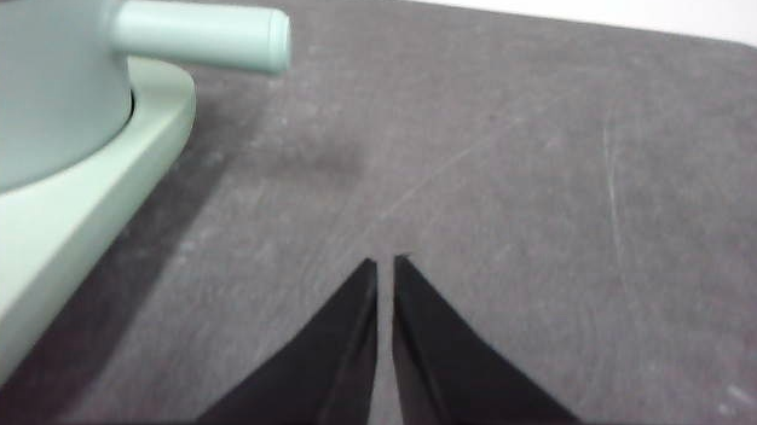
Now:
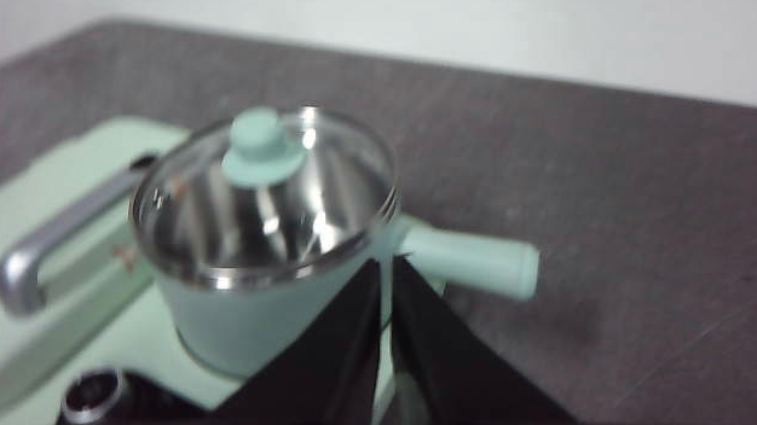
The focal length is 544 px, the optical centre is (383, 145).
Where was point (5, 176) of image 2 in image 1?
out of view
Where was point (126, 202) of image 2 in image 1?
out of view
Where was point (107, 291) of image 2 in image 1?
out of view
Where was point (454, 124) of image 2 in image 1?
hidden
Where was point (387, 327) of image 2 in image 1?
[108, 144]
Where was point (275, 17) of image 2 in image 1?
out of view
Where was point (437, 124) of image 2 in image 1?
hidden
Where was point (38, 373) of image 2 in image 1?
out of view
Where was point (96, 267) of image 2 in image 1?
out of view
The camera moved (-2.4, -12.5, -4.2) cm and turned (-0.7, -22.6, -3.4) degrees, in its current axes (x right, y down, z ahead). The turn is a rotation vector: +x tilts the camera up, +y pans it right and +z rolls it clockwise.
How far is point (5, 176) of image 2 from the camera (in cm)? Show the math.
Same point in image 1: out of view, so can't triangulate
Depth ~ 61.8 cm
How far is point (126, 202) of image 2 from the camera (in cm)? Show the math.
Same point in image 1: out of view, so can't triangulate
Depth ~ 39.7 cm
